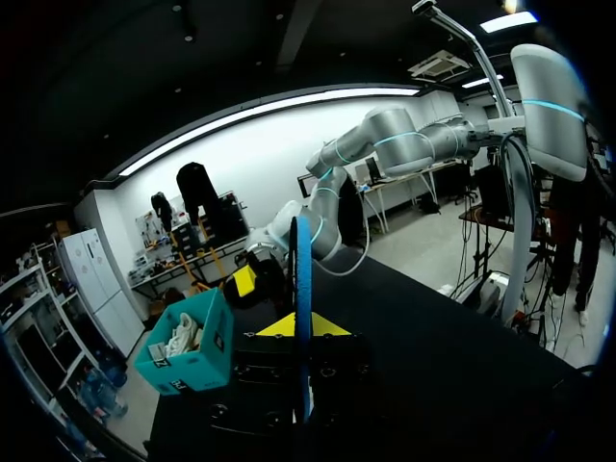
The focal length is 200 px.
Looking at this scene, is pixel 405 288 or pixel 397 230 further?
pixel 397 230

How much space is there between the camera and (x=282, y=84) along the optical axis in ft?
8.12

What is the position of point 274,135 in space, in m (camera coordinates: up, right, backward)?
(1.636, -0.514, -2.998)

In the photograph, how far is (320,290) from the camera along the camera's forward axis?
2.650ft

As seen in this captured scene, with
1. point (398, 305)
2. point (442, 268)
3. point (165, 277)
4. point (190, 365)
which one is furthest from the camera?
point (165, 277)

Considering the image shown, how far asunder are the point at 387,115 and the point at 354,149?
167 mm

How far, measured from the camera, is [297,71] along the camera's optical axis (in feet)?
8.08

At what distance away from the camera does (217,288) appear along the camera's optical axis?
2.518 ft

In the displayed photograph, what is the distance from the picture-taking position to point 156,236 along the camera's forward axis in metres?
2.80

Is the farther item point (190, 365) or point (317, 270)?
point (317, 270)

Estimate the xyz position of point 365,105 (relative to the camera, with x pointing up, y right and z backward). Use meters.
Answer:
(2.502, 1.128, -3.206)

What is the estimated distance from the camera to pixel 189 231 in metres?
2.58

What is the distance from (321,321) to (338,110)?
3.85m

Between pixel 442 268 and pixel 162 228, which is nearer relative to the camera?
pixel 442 268

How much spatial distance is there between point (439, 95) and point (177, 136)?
534.9 centimetres

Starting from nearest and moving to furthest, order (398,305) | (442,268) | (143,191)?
(398,305) < (442,268) < (143,191)

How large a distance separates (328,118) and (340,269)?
3.13 metres

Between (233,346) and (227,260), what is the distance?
2855mm

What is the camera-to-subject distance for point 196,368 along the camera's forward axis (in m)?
0.40

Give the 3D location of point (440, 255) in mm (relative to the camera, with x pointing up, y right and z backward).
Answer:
(-224, 1530, -1958)

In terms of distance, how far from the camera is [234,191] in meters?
3.04

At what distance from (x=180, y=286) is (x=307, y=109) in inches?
150.72

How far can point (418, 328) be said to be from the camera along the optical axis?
0.44 metres
